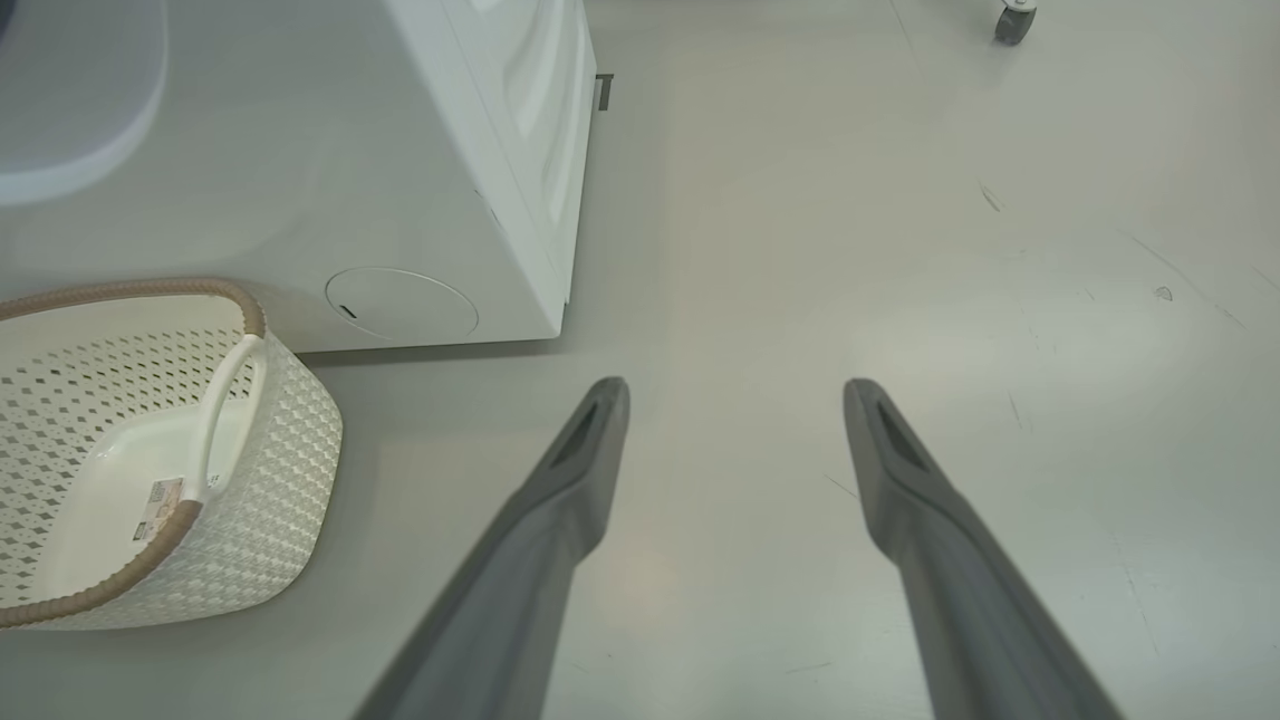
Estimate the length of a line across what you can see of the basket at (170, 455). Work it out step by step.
Actual size ≈ 24.4 cm
Edge pixels: (170, 280), (170, 621)
Size in pixels = 621 - 280 = 341 px
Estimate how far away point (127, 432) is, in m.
0.494
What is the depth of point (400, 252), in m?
0.397
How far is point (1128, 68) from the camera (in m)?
0.761
